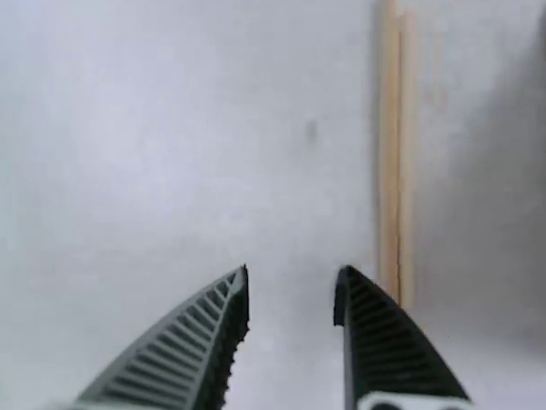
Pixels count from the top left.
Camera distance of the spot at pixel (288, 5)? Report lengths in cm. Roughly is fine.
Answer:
14 centimetres
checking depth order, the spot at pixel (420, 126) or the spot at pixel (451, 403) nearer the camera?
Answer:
The spot at pixel (451, 403)
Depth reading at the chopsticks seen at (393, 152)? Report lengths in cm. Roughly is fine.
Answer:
14 centimetres
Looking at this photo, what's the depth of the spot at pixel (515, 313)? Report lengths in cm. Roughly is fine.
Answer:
14 centimetres
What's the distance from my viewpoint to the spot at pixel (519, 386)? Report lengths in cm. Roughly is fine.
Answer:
14 centimetres
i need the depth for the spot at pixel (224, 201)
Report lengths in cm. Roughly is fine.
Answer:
15 centimetres
